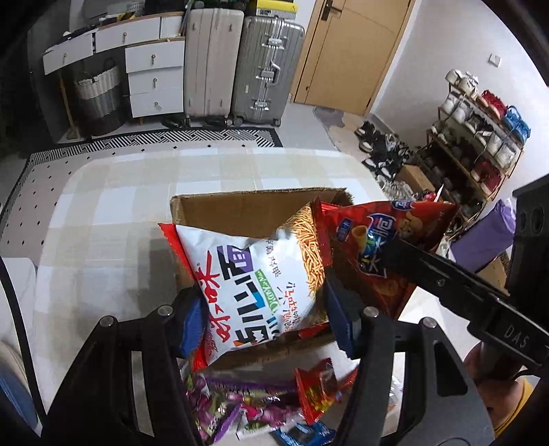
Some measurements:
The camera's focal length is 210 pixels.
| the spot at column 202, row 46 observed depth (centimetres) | 84.4 |
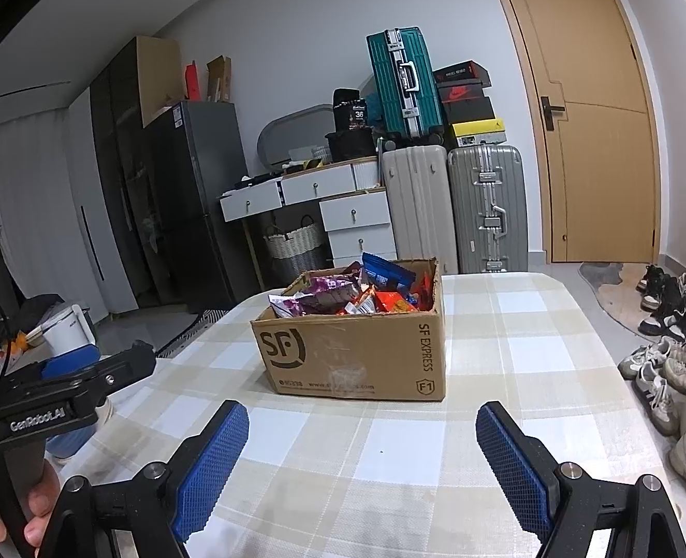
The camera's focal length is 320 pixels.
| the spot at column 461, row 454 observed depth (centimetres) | 25.2 |
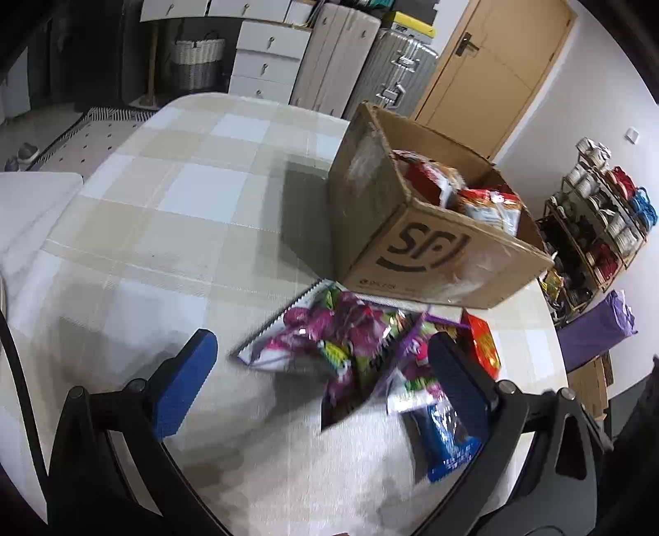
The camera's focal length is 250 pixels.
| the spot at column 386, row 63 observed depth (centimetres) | 100.8 |
